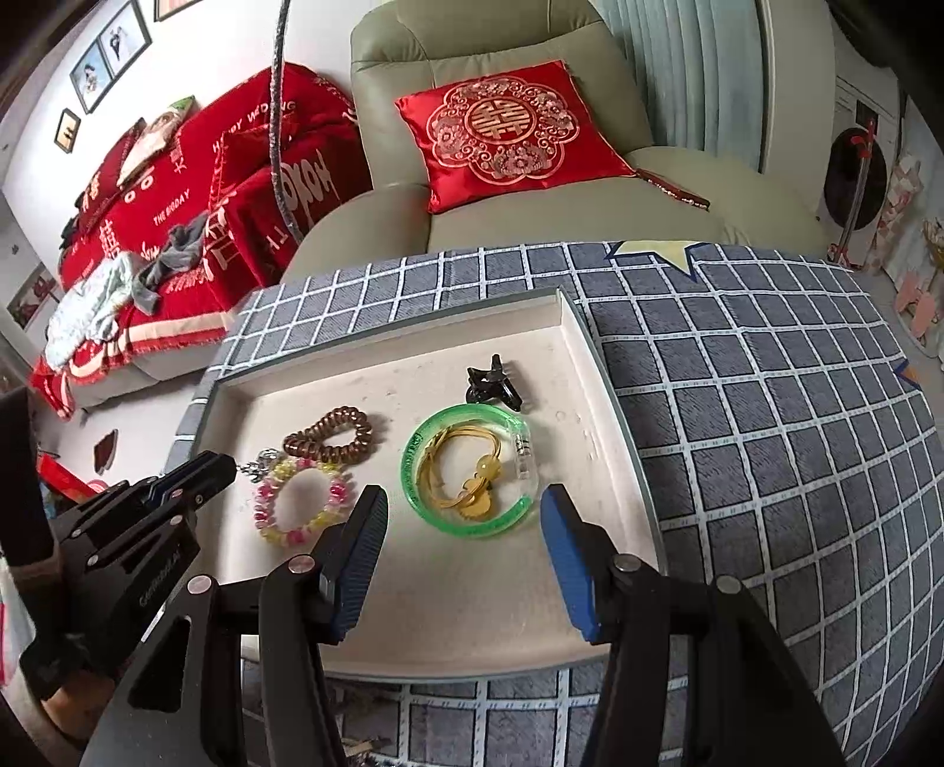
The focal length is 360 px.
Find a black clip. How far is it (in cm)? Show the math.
Location: (487, 384)
Opposite edges: (469, 402), (510, 381)
Apparent size = √((510 - 469)² + (402 - 381)²) = 46 px
True size ≈ 2.7 cm
Depth = focal length · true size / apparent size = 360 · 2.7 / 46 = 21.1 cm
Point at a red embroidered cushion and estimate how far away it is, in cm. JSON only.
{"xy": [519, 128], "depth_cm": 55.7}
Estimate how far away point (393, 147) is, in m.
0.741
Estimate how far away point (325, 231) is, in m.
0.563
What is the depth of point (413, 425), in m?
0.227
